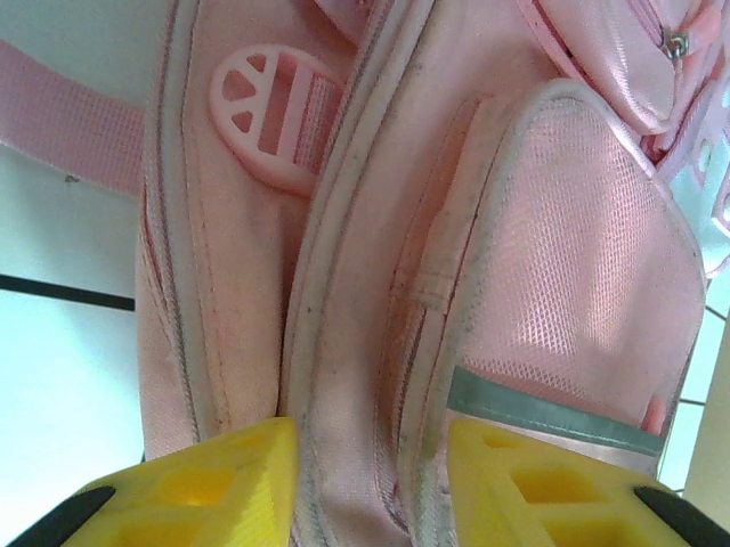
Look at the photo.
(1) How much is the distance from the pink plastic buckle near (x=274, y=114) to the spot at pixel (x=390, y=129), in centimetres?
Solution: about 2.6 centimeters
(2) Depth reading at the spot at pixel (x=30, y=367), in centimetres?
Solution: about 12.5 centimeters
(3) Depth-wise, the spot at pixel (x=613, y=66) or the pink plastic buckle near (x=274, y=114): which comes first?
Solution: the pink plastic buckle near (x=274, y=114)
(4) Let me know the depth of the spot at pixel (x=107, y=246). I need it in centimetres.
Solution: about 13.2 centimeters
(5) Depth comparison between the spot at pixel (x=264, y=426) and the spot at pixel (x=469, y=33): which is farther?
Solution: the spot at pixel (x=469, y=33)
